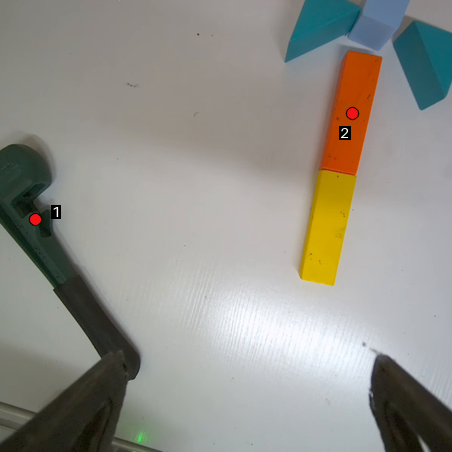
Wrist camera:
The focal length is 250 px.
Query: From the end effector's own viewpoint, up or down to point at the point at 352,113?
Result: up
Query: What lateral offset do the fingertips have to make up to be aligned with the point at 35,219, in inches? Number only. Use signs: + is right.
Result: -7.2
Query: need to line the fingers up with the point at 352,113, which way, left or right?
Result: right
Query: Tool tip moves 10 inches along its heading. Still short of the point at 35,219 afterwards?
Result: No.
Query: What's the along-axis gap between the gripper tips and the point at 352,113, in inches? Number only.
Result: 6.3
